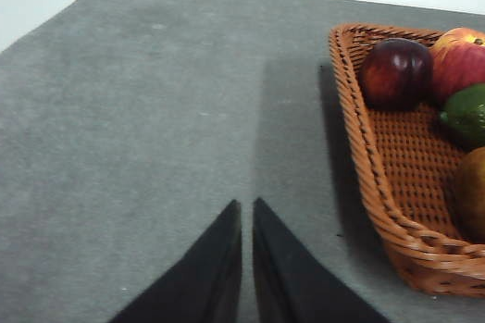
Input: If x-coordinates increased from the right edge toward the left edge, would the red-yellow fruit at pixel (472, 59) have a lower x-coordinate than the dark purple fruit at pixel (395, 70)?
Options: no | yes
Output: yes
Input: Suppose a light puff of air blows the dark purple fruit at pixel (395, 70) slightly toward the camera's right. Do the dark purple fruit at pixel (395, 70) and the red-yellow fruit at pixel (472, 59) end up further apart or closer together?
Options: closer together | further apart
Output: closer together
